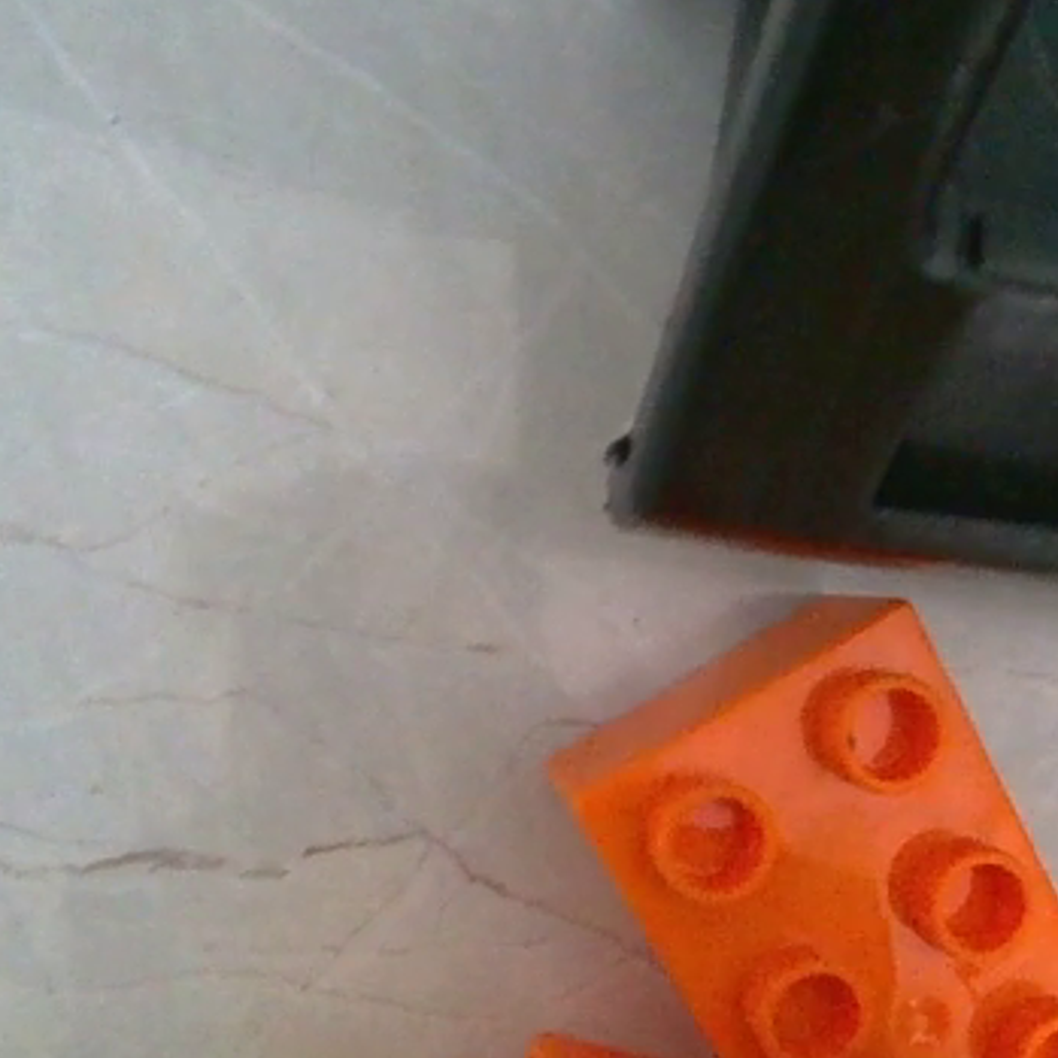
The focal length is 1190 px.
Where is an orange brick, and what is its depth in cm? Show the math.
Location: (798, 813)
Edge pixels: (697, 1018), (1029, 842)
Size in pixels = √((1029 − 697)² + (1018 − 842)²) = 376 px
Actual size ≈ 3.1 cm
Depth = focal length × actual size / size in pixels = 1190 × 3.1 / 376 = 9.8 cm
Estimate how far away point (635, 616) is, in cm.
10.9
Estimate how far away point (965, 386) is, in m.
0.071
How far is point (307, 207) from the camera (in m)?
0.100
